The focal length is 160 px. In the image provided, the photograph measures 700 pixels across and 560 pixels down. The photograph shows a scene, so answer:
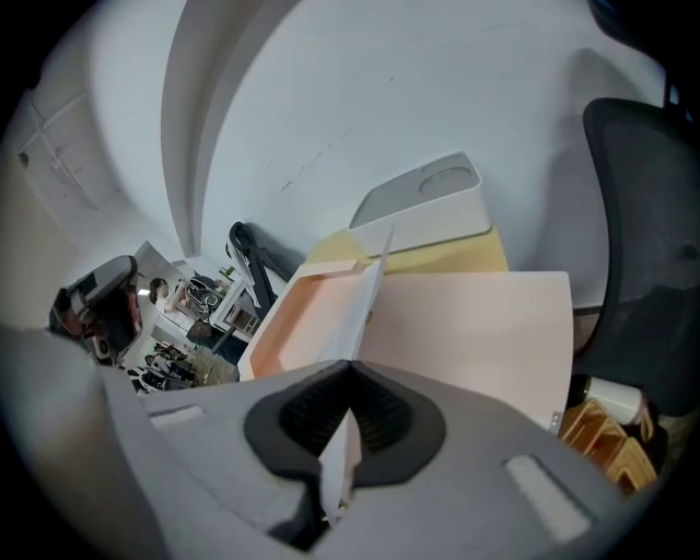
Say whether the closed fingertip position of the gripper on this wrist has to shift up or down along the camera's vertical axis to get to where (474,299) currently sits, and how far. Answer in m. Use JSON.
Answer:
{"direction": "up", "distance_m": 0.026}

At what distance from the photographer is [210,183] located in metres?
0.66

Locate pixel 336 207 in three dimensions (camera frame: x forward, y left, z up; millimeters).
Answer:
(571, 49, 261)

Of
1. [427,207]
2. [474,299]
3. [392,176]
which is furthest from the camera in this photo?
[392,176]

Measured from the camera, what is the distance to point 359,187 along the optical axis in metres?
0.48

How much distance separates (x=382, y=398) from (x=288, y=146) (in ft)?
2.08

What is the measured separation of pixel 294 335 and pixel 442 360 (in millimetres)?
319

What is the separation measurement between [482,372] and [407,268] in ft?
0.70

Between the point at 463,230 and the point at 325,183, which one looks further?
the point at 325,183

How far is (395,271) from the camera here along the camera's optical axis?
1.053 feet

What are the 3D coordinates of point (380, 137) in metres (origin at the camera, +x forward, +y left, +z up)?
(0.337, -0.076, 0.357)

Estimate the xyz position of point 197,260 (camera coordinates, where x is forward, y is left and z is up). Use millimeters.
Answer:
(1960, 2301, 272)

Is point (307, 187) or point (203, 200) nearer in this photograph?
point (307, 187)

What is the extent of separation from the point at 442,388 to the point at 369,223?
0.971 ft

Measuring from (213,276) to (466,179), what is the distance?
267.8cm

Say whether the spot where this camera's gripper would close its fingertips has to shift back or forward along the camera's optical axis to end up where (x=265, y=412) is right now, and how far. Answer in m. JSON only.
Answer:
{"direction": "back", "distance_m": 0.057}

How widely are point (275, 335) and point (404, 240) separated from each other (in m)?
0.37

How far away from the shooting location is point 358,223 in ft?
1.14

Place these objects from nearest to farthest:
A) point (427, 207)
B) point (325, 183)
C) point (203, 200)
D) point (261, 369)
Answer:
point (427, 207), point (261, 369), point (325, 183), point (203, 200)

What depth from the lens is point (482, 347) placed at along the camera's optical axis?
0.496 ft

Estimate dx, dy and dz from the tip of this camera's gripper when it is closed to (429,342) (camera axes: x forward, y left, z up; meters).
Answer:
(0.090, -0.111, -0.031)

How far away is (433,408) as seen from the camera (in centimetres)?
5.4

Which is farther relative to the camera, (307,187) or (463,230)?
(307,187)

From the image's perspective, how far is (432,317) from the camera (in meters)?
0.21

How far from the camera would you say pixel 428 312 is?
223mm

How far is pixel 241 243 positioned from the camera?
0.79 metres

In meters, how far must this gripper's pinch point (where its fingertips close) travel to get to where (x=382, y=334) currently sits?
0.16
